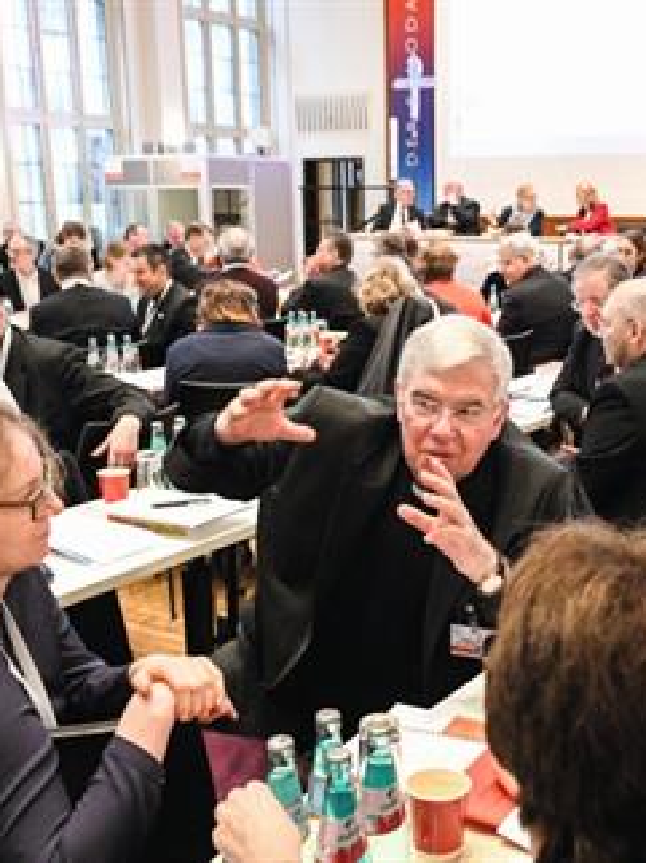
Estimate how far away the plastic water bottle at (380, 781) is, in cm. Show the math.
Endpoints: (374, 714), (385, 835)
Actual span: about 18.3 cm
Apparent span = sqrt((385 - 374)^2 + (835 - 714)^2) = 121 px
Focal length: about 1000 px
Distance from the camera = focal length * actual span / apparent span = 1000 * 18.3 / 121 = 151.2 cm
